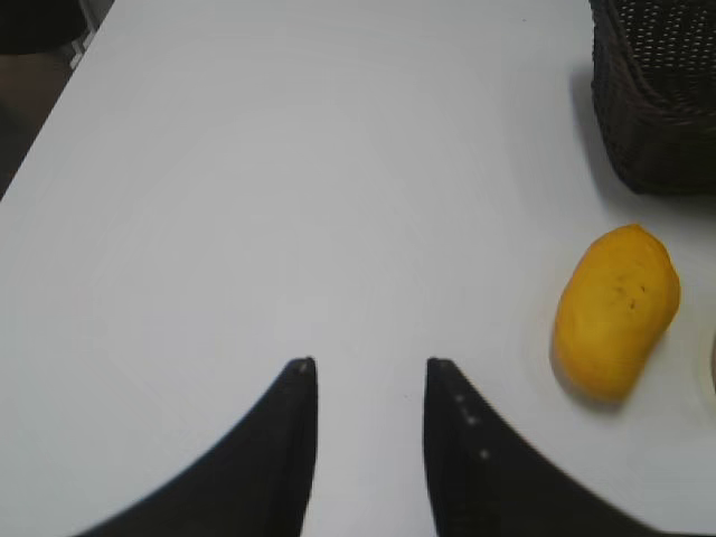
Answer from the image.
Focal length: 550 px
Prompt: Now find how far the basket at x=659, y=101 is from pixel x=423, y=159. Use metres.
Response: Approx. 0.176 m

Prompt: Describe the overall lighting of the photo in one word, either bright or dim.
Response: Bright

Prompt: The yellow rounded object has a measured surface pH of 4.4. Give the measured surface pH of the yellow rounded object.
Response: pH 4.4

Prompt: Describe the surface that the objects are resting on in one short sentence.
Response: The objects are on a plain white tabletop.

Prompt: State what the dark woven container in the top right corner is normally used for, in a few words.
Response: Holding or storing items

